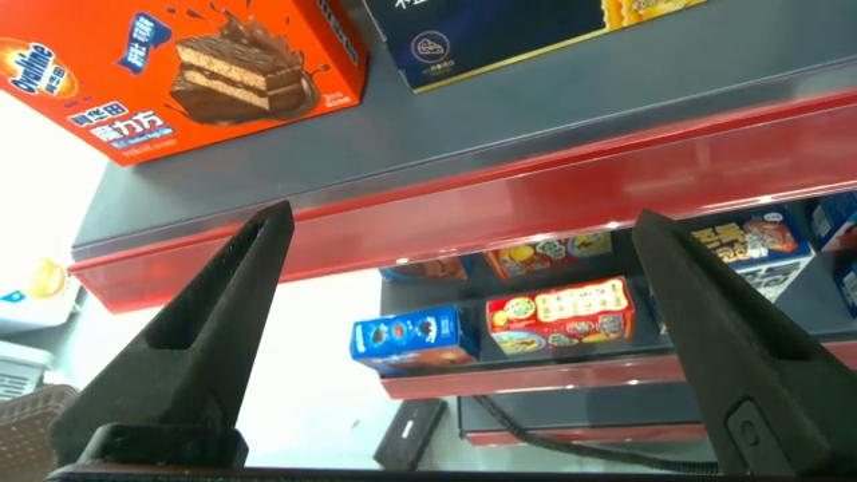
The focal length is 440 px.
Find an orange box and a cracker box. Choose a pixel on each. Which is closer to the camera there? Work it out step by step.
Orange box: pixel (165, 75), depth: about 20.8 cm
Cracker box: pixel (579, 313), depth: about 45.5 cm
Compare the depths: 20.8 < 45.5
Closer: orange box
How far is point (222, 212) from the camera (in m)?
0.225
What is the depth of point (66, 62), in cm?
20.3
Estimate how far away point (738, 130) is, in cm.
16.4
